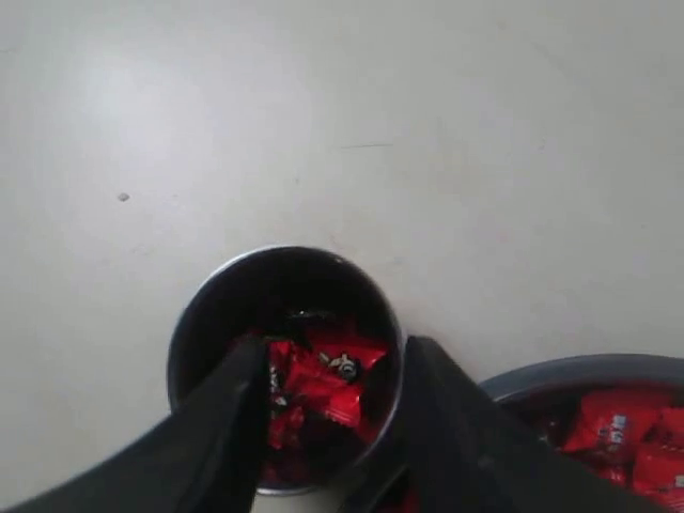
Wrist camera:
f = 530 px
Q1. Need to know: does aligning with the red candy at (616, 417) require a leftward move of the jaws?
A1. no

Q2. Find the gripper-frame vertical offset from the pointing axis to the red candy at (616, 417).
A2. 4.8cm down

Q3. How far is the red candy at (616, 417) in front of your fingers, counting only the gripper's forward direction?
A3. around 4.3cm

